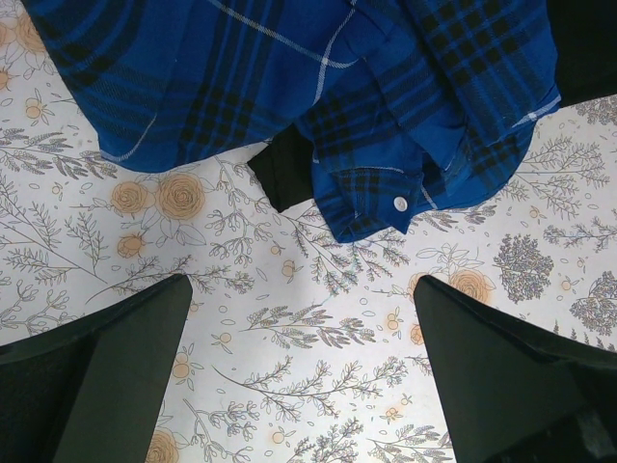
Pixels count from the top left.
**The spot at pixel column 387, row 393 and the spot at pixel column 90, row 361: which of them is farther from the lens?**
The spot at pixel column 387, row 393 is further.

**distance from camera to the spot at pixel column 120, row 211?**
Approximately 11.8 in.

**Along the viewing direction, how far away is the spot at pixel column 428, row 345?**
Approximately 5.4 in.

